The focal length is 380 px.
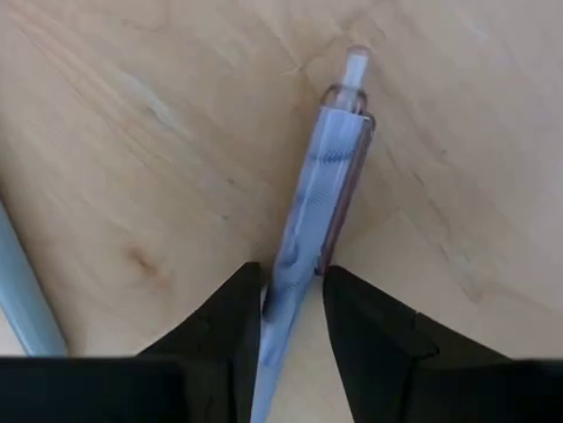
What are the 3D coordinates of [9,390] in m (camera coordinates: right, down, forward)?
(-0.026, 0.017, 0.034)

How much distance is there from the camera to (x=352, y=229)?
0.093 metres

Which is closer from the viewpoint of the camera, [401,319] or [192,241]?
[401,319]

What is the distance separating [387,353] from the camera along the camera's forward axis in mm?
67

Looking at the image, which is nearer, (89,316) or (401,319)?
(401,319)

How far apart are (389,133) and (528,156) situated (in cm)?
3.2

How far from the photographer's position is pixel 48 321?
0.318ft

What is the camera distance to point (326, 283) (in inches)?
3.90

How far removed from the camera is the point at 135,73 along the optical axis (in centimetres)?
7.9

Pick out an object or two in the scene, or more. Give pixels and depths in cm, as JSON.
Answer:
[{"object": "grey-blue pen", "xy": [317, 189], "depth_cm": 8.6}, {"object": "barrel", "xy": [287, 276], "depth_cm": 9.2}]

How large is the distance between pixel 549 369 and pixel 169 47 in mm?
80

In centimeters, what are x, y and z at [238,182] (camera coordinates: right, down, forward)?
(-1.0, -0.7, 8.8)

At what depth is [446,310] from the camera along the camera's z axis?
0.101 m

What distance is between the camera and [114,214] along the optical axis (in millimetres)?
90

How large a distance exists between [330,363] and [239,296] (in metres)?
0.042

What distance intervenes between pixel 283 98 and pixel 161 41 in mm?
28

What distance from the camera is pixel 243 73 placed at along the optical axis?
79 millimetres
